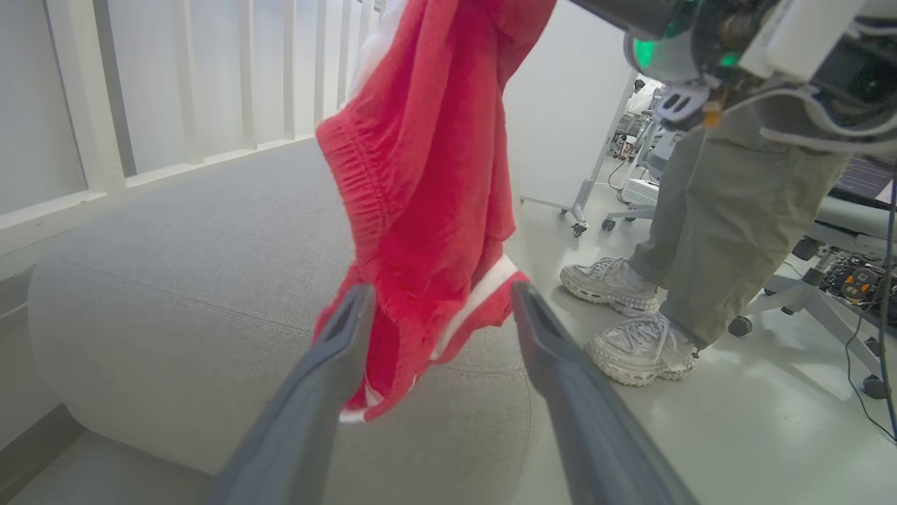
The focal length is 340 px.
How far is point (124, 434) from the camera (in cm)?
33.3
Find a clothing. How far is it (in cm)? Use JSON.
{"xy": [412, 142], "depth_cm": 11.7}
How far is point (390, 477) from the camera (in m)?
0.32
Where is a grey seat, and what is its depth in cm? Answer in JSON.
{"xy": [182, 290], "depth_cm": 30.7}
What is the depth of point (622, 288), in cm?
106.2
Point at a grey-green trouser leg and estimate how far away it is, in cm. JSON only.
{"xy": [739, 198], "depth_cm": 59.7}
